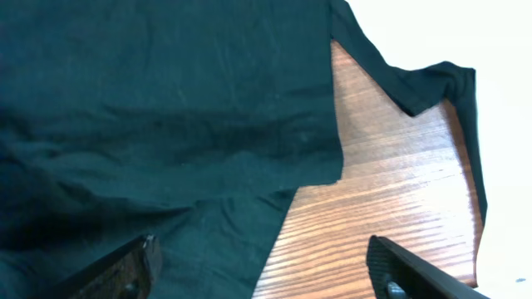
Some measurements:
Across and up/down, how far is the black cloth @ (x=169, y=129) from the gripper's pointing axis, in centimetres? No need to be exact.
9 cm left, 2 cm down.

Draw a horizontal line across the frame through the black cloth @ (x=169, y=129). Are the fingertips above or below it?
Below.

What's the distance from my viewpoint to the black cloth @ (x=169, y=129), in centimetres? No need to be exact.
26 cm.

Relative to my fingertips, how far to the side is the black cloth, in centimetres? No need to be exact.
9 cm left.

